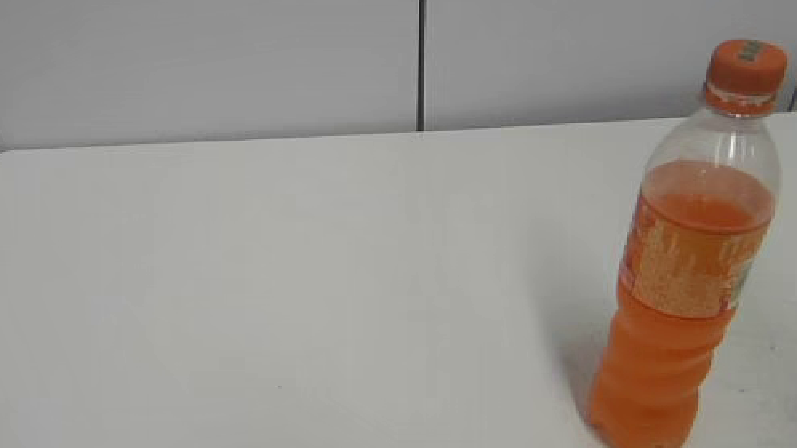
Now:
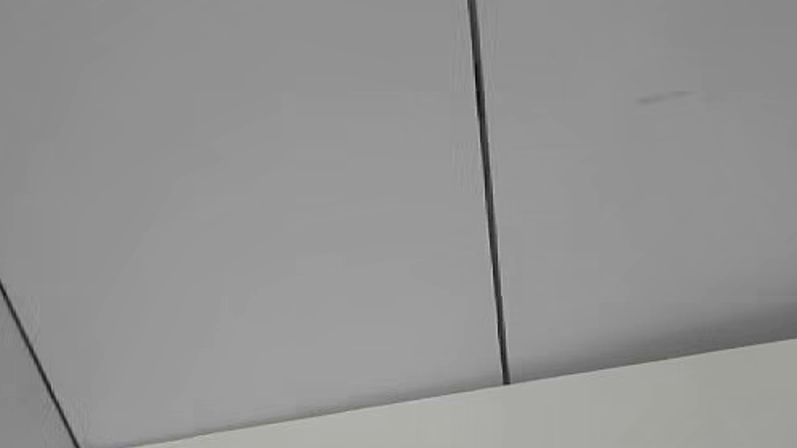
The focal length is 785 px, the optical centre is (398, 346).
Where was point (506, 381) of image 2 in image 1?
[420, 128]
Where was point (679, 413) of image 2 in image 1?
[573, 165]
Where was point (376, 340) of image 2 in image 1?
[299, 65]
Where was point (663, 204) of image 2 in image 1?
out of view
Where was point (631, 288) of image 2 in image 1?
[548, 45]
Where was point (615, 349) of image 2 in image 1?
[525, 109]
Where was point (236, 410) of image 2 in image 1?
[153, 124]
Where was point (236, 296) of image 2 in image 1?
out of view
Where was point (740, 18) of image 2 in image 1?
out of view
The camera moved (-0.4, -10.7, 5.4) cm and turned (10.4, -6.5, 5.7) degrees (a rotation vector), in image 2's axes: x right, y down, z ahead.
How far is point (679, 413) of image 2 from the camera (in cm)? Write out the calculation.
In image 1: (573, 165)
Lens distortion: small
With the camera's turn undone = (573, 165) rotated by (-10.4, 6.5, -5.7) degrees = (651, 286)
Parallax in y = 286 - 413 = -127 px
Pixels from centre = 286 - 346 = -60 px
Depth = (focal length * move down - pixels from centre * move ahead) / parallax = (785 * (-10.7) - (-60) * 5.4) / (-127) = (-8399.5 - (-324)) / (-127) = -8075.5 / (-127) = 63.6 cm
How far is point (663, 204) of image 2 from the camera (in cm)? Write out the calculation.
In image 1: out of view, so can't triangulate
Estimated depth ~ 64.7 cm
